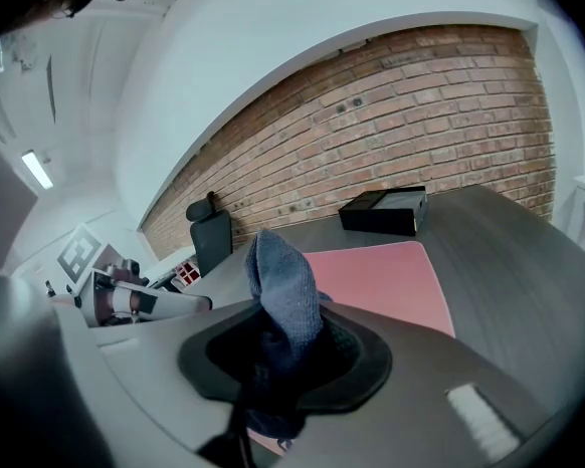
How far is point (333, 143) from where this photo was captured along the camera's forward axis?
0.577 m

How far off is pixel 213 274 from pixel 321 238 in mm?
485

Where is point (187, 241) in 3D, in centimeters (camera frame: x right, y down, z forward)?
(-124.8, 10.3, 160.1)

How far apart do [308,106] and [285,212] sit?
21.13 inches

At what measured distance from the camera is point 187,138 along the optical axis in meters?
0.721

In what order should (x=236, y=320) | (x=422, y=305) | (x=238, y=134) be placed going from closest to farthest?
(x=236, y=320)
(x=422, y=305)
(x=238, y=134)

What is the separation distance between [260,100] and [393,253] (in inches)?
33.68

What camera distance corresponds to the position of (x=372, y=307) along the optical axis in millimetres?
239

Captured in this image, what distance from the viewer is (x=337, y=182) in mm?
651

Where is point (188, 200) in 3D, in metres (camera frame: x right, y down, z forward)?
(-0.969, -0.304, 1.230)

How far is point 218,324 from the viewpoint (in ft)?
0.222

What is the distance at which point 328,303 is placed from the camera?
9.5 centimetres

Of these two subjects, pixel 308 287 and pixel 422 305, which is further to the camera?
pixel 422 305

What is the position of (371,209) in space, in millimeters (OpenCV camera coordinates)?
(235, -71, 422)

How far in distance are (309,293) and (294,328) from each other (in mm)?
21

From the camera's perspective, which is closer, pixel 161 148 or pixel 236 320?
pixel 236 320

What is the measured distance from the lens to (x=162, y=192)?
52.48 inches

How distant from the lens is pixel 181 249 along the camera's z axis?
65.26 inches

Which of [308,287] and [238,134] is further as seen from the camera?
[238,134]

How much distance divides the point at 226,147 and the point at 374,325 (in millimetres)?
1031

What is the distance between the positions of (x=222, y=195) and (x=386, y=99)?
107.2cm

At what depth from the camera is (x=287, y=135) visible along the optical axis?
24.99 inches

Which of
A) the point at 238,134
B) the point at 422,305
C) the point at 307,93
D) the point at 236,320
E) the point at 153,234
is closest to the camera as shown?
the point at 236,320
